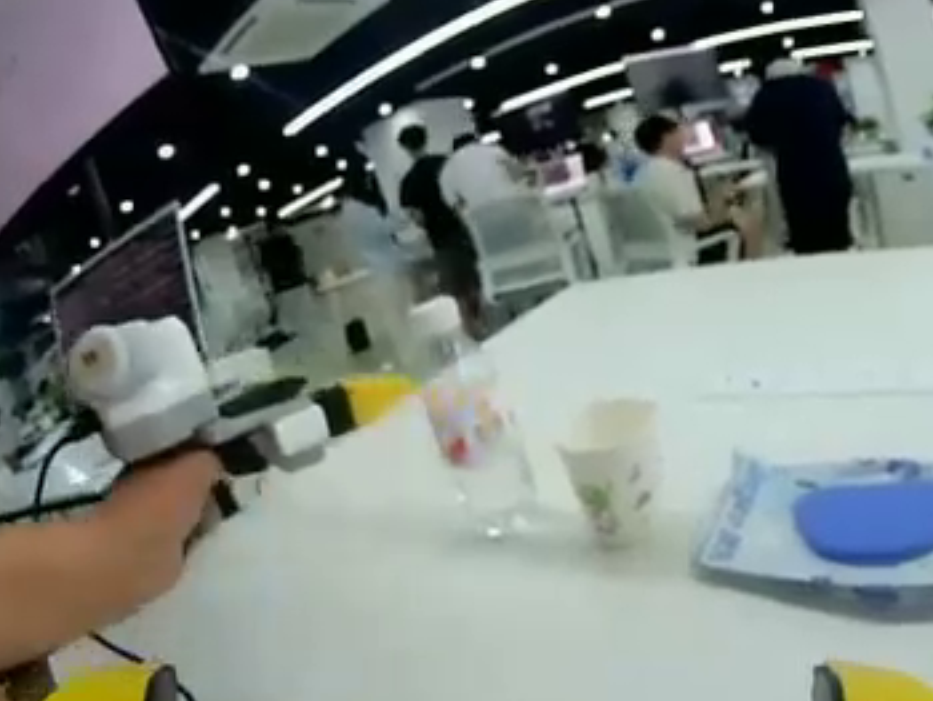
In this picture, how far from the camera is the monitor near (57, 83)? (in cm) 46 centimeters
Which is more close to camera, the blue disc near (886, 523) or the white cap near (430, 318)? the blue disc
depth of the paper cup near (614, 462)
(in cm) 33 centimeters
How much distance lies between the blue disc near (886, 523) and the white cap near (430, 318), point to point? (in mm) 316 millimeters
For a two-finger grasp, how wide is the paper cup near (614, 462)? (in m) 0.06 meters
